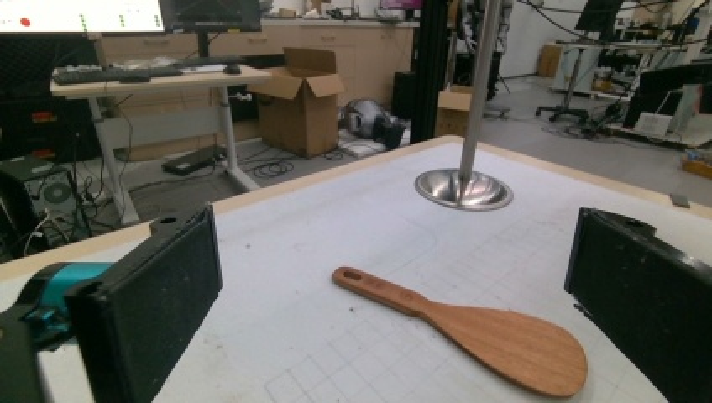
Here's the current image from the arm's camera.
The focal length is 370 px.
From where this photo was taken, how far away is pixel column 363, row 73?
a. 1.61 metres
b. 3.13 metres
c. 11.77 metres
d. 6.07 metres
b.
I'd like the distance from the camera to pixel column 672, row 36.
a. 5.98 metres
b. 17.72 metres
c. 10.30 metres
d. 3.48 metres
d.
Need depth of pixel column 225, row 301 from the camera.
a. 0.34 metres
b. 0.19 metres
a.
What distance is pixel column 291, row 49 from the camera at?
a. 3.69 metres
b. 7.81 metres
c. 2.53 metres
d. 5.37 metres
c.
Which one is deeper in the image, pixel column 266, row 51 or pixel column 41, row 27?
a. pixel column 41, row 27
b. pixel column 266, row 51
b.
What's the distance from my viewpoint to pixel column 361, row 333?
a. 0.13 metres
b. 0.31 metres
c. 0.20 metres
b.
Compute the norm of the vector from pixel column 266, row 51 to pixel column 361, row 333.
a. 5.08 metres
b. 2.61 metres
b.
